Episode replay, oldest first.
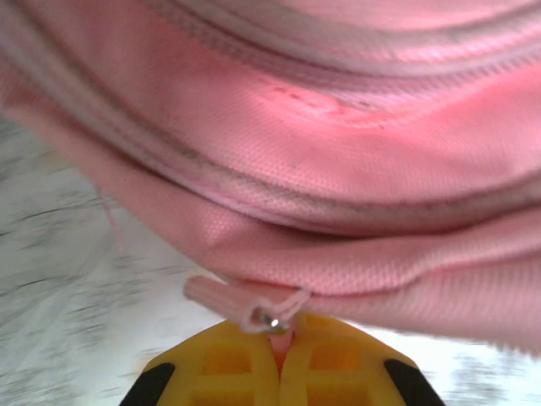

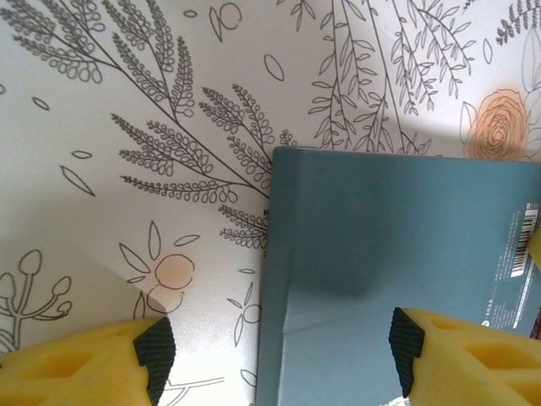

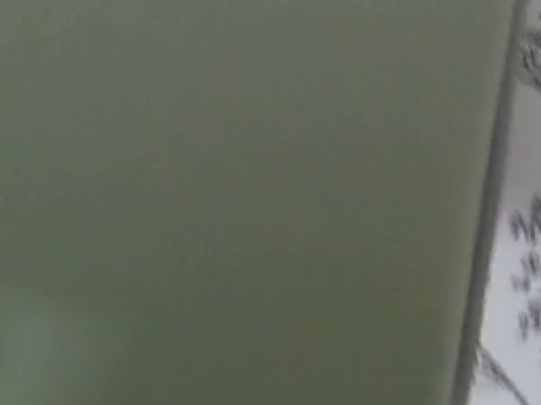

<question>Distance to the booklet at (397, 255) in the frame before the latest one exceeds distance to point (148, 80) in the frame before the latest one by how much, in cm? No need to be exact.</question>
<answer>3</answer>
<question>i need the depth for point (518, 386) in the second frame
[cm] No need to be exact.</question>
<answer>6</answer>
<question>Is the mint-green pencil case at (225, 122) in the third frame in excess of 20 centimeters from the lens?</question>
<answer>no</answer>
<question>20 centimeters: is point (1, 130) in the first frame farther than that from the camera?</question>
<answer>no</answer>
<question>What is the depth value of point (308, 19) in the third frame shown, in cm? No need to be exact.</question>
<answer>10</answer>
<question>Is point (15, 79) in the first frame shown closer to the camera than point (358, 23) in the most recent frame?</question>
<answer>no</answer>
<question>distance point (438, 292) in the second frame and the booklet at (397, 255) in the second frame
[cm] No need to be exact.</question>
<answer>3</answer>
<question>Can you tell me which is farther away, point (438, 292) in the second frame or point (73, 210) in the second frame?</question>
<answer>point (438, 292) in the second frame</answer>
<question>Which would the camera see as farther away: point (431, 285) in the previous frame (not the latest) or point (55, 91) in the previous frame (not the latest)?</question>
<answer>point (431, 285) in the previous frame (not the latest)</answer>
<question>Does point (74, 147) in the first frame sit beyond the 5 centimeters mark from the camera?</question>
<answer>yes</answer>
